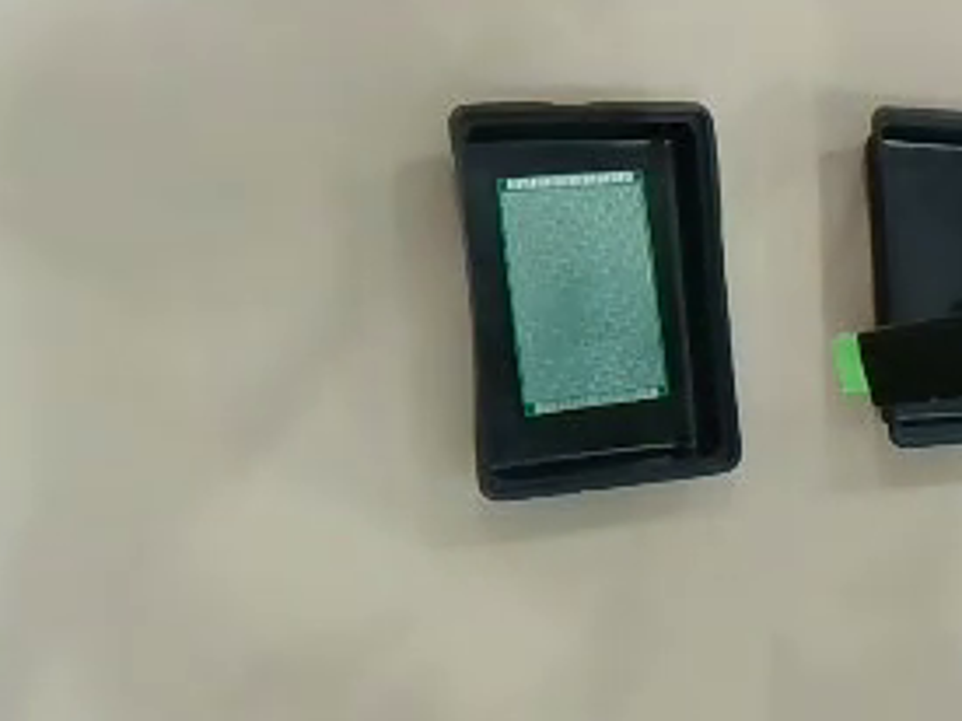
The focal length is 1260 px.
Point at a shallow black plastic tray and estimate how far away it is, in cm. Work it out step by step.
Position in the image: (662, 439)
Edges: (475, 304), (726, 285)
Size in the image = sqrt((726 - 475)^2 + (304 - 285)^2) = 252 px
Actual size: about 12.7 cm
Distance from the camera = focal length * actual size / size in the image = 1260 * 12.7 / 252 = 63.5 cm
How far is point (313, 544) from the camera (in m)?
0.594
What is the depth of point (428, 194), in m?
0.605
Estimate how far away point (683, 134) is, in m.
0.634
